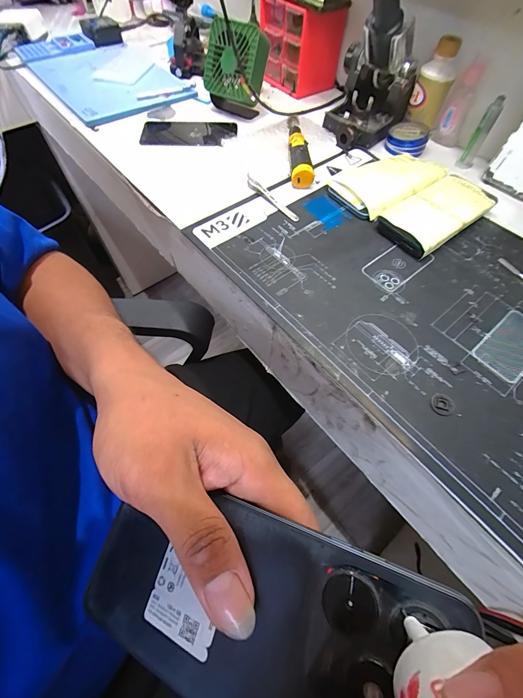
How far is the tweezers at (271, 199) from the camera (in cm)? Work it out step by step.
Edges: (247, 179), (298, 221)
Actual span parallel to the image plane ≈ 9.1 cm
Span in pixels = √((298 − 247)² + (221 − 179)²) = 66 px
Focal length ≈ 300 px
Depth = focal length × actual span / span in pixels = 300 × 9.1 / 66 = 41.4 cm
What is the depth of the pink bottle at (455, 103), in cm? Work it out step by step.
Edges: (477, 59), (440, 145)
Actual span parallel to the image plane ≈ 14.8 cm
Span in pixels = √((477 − 440)² + (145 − 59)²) = 94 px
Depth = focal length × actual span / span in pixels = 300 × 14.8 / 94 = 47.2 cm
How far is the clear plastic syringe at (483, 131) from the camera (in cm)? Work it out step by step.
Edges: (504, 94), (461, 168)
Actual span parallel to the image plane ≈ 12.7 cm
Span in pixels = √((504 − 461)² + (168 − 94)²) = 86 px
Depth = focal length × actual span / span in pixels = 300 × 12.7 / 86 = 44.3 cm
